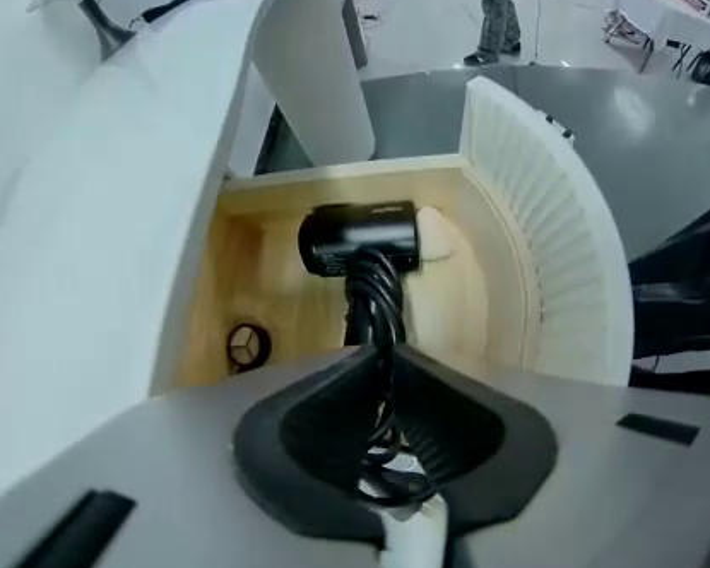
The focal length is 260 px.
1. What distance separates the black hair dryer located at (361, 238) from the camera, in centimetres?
23.4 centimetres.
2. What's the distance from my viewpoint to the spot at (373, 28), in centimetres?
162.4 centimetres.
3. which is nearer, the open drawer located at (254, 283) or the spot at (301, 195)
The spot at (301, 195).
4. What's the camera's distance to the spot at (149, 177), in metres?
0.081 metres.
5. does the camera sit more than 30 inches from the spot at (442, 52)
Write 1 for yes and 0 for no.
1
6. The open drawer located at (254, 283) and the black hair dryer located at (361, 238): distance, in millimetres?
159 millimetres.
